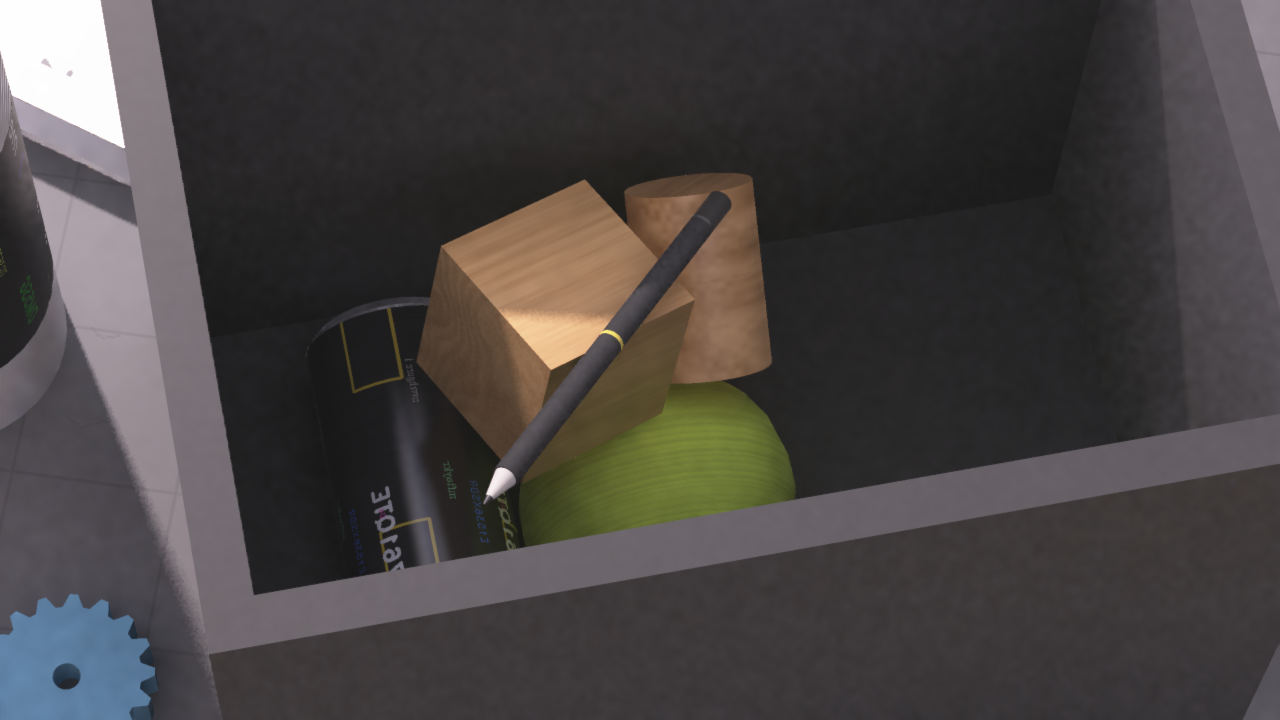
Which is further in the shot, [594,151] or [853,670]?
[594,151]

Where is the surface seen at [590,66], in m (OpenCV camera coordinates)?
(-0.014, -0.084, 1.167)

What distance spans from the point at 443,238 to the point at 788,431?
0.125 m

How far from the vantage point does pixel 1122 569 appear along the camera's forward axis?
1084mm

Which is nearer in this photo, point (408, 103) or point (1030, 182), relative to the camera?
point (408, 103)

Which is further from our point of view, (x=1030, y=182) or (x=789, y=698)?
(x=1030, y=182)

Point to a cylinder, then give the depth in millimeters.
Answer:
[711, 273], 1172 millimeters

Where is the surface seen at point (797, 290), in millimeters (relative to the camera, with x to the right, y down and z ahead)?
(50, -22, 1292)

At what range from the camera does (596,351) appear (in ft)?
3.654

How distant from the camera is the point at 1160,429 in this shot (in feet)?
3.975

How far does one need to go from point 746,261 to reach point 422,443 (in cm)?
11.4

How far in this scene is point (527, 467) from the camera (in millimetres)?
1085

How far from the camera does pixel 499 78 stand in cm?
116.3

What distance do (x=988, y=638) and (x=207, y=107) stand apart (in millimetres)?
264

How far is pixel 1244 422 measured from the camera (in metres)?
1.039

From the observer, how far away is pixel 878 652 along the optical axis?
1106 mm

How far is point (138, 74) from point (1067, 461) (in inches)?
10.42

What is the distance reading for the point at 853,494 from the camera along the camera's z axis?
3.375 ft
